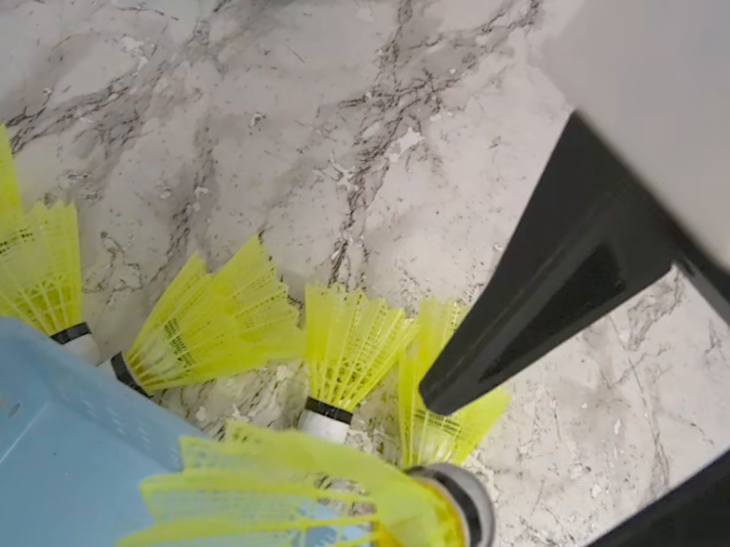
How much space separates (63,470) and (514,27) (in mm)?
420

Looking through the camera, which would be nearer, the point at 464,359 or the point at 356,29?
the point at 464,359

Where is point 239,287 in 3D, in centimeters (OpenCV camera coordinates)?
(-6.1, 0.6, 32.1)

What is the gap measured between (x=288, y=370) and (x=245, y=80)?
0.614 ft

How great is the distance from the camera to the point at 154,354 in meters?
0.310

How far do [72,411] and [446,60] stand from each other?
32.8cm

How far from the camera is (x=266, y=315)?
31.9 centimetres

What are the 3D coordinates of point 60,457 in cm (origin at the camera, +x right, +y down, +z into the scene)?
(-14.2, 8.0, 31.3)

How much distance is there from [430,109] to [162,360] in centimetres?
24.6

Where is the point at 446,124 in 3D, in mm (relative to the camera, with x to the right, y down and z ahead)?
(60, -100, 441)

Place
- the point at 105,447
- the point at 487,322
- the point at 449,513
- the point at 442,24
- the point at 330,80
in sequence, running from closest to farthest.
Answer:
1. the point at 449,513
2. the point at 487,322
3. the point at 105,447
4. the point at 330,80
5. the point at 442,24

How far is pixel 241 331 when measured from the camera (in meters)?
0.314

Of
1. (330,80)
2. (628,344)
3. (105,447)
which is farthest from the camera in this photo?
(330,80)

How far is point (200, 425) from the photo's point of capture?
0.333m

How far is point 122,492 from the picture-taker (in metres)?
0.312

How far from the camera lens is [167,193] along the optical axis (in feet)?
1.240

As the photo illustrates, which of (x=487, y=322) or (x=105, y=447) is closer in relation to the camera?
(x=487, y=322)

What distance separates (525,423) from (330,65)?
0.260 m

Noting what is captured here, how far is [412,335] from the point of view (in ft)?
1.136

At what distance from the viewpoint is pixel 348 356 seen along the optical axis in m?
0.329

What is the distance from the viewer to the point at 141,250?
362 mm

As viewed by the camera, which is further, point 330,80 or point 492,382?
point 330,80

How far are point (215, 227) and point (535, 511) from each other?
0.238m
